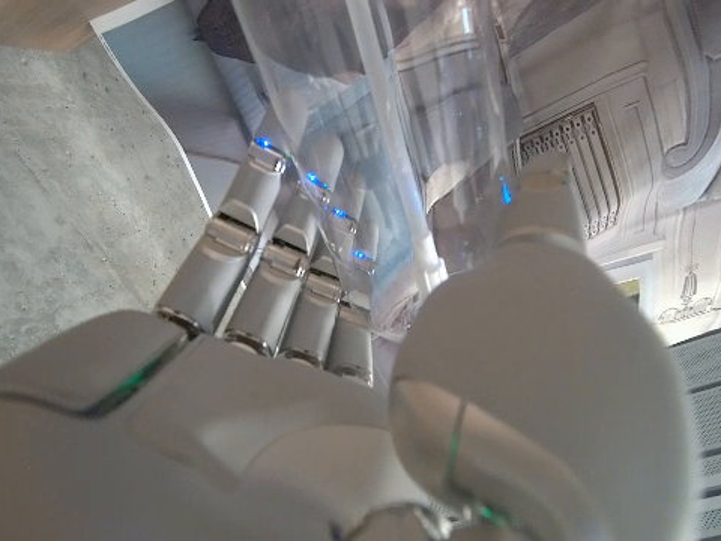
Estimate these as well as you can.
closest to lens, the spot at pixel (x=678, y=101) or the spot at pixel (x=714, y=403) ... The spot at pixel (x=678, y=101).
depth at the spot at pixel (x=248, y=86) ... 0.48 meters.
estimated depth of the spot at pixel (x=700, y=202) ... 0.52 meters.
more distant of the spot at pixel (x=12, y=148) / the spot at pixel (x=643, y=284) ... The spot at pixel (x=643, y=284).
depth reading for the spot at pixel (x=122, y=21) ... 0.47 meters.
